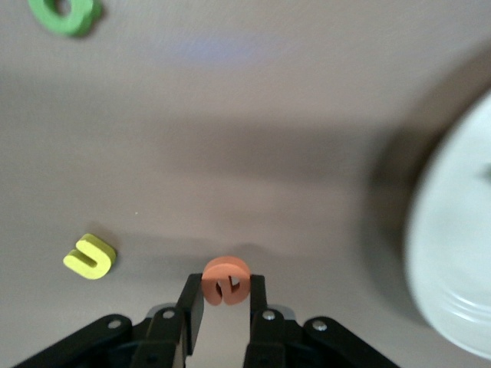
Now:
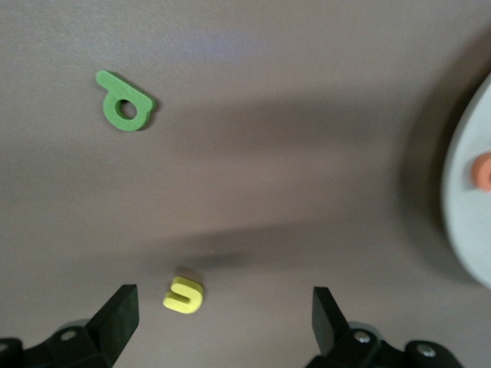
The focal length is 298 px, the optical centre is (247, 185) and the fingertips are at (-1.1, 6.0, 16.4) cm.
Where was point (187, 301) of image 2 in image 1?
[93, 265]
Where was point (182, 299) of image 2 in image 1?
[88, 261]
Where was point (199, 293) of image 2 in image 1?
[109, 259]
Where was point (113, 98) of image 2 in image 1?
out of view
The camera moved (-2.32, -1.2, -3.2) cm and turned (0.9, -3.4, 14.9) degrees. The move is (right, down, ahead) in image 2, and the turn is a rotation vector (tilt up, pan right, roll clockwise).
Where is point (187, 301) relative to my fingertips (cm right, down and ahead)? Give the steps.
Same point in image 1: (93, 265)
Lens distortion: small
With the camera's turn undone = (93, 265) rotated by (-0.9, 3.4, -14.9) degrees = (139, 302)
Parallax in x = 139 − 187 = -48 px
Pixels from centre = 139 − 247 = -108 px
Depth = (focal length × move right − pixels from centre × move ahead) / parallax = (298 × (-2.32) − (-108) × (-3.2)) / (-48) = (-691.36 − 345.6) / (-48) = -1036.96 / (-48) = 21.6 cm
Right of the camera = (x − centre x) × depth / focal length = (187 − 247) × 21.6 / 298 = -4.3 cm
Down from the camera = (y − centre y) × depth / focal length = (301 − 185) × 21.6 / 298 = 8.4 cm
From the fingertips = (right, down, depth) − fingertips = (-4.3, 8.4, 21.6) − (-1.1, 6.0, 16.4) = (-3.2, 2.4, 5.2) cm
Between the fingers? no
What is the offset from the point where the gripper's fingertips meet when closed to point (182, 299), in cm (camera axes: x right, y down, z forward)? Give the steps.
Same point in image 1: (88, 261)
Lens distortion: small
With the camera's turn undone = (88, 261) rotated by (-0.9, 3.4, -14.9) degrees = (134, 299)
Parallax in x = 134 − 182 = -48 px
Pixels from centre = 134 − 247 = -113 px
Depth = (focal length × move right − pixels from centre × move ahead) / parallax = (298 × (-2.32) − (-113) × (-3.2)) / (-48) = (-691.36 − 361.6) / (-48) = -1052.96 / (-48) = 21.9 cm
Right of the camera = (x − centre x) × depth / focal length = (182 − 247) × 21.9 / 298 = -4.8 cm
Down from the camera = (y − centre y) × depth / focal length = (299 − 185) × 21.9 / 298 = 8.4 cm
From the fingertips = (right, down, depth) − fingertips = (-4.8, 8.4, 21.9) − (-1.1, 6.0, 16.4) = (-3.7, 2.4, 5.5) cm
Between the fingers? no
